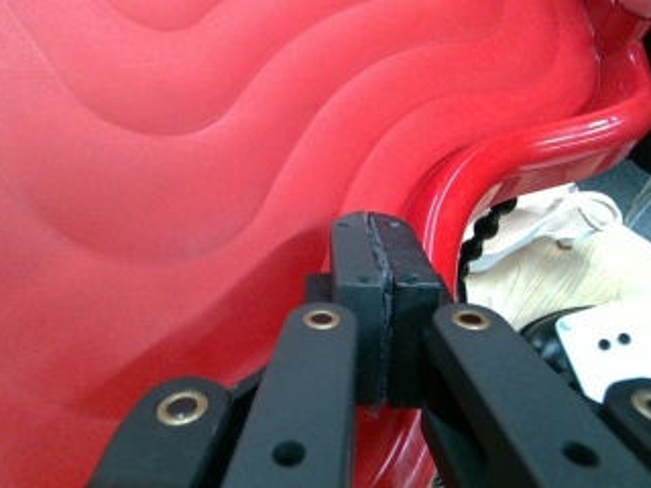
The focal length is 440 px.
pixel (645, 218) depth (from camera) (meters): 1.434
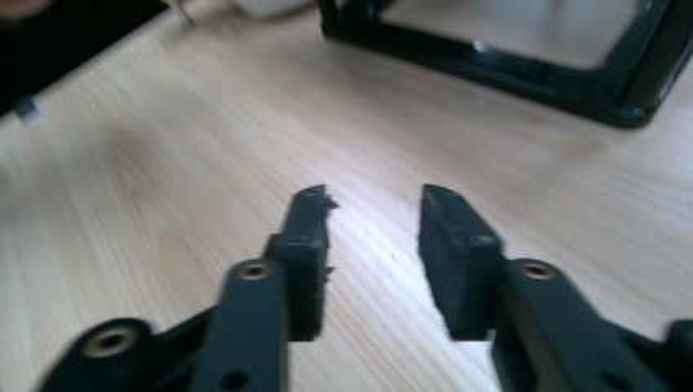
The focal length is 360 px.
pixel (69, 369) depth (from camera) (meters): 0.051
